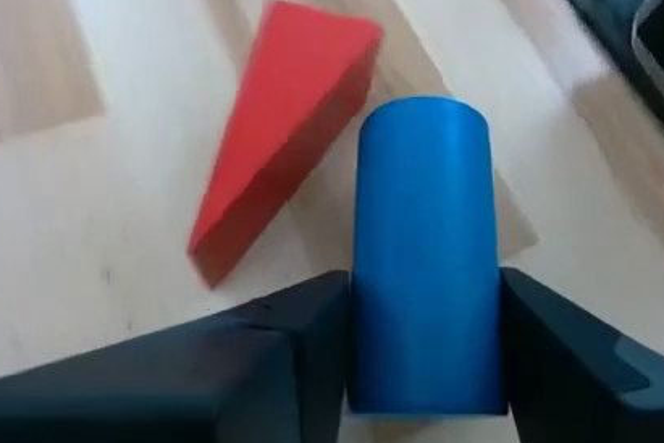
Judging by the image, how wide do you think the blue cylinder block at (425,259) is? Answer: It measures about 0.027 metres.
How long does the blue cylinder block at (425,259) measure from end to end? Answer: Roughly 0.060 metres at its longest.
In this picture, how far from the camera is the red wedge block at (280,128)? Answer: 0.104 metres.
